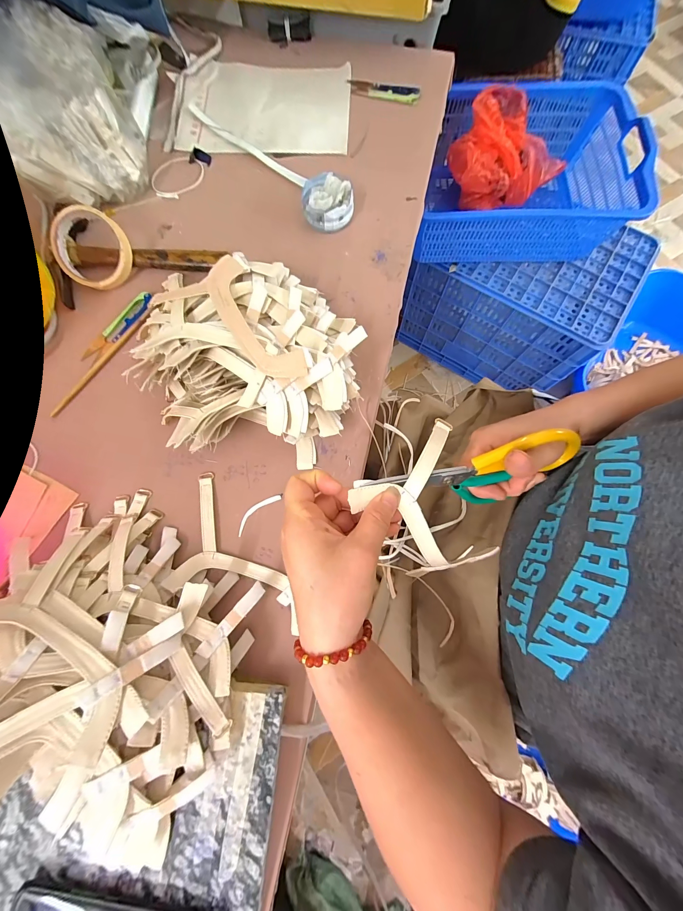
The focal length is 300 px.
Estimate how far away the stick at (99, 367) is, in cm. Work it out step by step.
Edge pixels: (149, 309), (51, 416)
True span: about 18.1 cm
Span in pixels = sqrt((149 - 51)^2 + (416 - 309)^2) = 145 px
Distance from the camera = focal length * true span / span in pixels = 300 * 18.1 / 145 = 37.4 cm
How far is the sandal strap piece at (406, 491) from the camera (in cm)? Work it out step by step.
Edge pixels: (436, 420), (435, 567)
True span: about 11.9 cm
Span in pixels = sqrt((436 - 435)^2 + (567 - 420)^2) = 147 px
Distance from the camera = focal length * true span / span in pixels = 300 * 11.9 / 147 = 24.3 cm
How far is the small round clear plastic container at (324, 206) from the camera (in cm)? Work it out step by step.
Edge pixels: (327, 172), (327, 233)
True span: about 8.5 cm
Span in pixels = 233 - 172 = 61 px
Distance from the camera = focal length * true span / span in pixels = 300 * 8.5 / 61 = 41.8 cm
